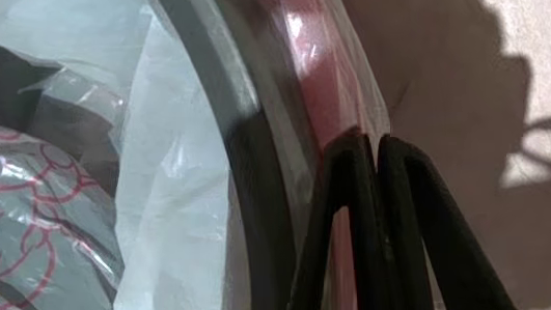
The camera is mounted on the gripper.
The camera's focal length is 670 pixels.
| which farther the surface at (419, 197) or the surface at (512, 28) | the surface at (512, 28) |
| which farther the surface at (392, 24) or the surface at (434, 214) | the surface at (392, 24) |
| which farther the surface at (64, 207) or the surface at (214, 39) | the surface at (64, 207) |
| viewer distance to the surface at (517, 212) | 40 cm |
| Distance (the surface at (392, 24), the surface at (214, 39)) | 30 cm |
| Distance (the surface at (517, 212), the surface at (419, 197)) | 32 cm |
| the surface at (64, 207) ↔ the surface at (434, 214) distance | 21 cm |
